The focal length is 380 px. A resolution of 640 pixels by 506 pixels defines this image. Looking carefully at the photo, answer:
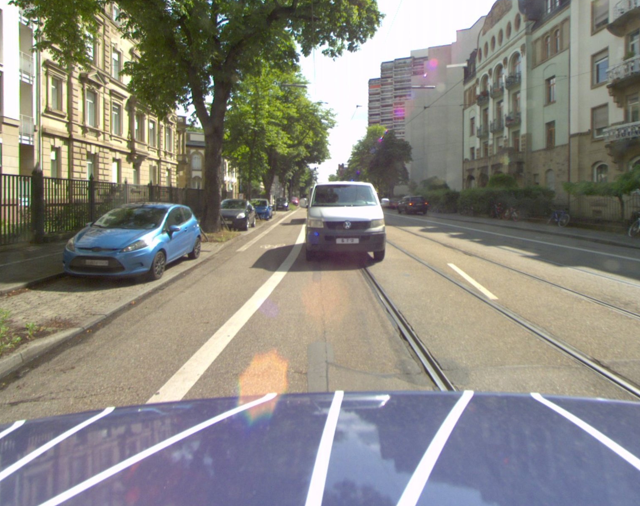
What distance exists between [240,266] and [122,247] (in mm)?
3024

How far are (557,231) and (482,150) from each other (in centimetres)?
2525

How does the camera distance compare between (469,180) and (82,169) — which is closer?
(82,169)

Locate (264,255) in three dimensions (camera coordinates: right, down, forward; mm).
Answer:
(-1562, 29, 11302)

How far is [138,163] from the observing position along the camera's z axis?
3037 centimetres

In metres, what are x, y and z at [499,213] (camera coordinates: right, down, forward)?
(11.82, -2.59, 24.43)

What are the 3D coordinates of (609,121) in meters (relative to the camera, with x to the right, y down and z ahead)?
(18.05, -8.08, 21.95)

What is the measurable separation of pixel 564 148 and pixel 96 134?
3189 cm

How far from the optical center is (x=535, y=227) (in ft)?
61.5

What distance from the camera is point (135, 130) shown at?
2857cm

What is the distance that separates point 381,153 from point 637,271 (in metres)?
54.0

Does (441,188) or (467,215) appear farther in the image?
(441,188)

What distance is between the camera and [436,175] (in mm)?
56332

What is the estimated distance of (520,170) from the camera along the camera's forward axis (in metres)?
30.5

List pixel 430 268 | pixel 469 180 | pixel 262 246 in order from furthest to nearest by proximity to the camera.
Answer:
1. pixel 469 180
2. pixel 262 246
3. pixel 430 268

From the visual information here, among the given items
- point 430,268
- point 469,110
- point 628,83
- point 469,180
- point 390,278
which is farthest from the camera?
point 469,110

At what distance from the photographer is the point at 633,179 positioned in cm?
1417

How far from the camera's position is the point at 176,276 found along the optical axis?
29.0 ft

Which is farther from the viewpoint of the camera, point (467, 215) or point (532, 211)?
point (467, 215)

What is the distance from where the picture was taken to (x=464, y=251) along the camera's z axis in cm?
1141

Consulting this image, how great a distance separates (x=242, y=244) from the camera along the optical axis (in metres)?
14.1

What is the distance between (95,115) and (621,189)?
28.8m

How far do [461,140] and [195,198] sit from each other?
3871cm
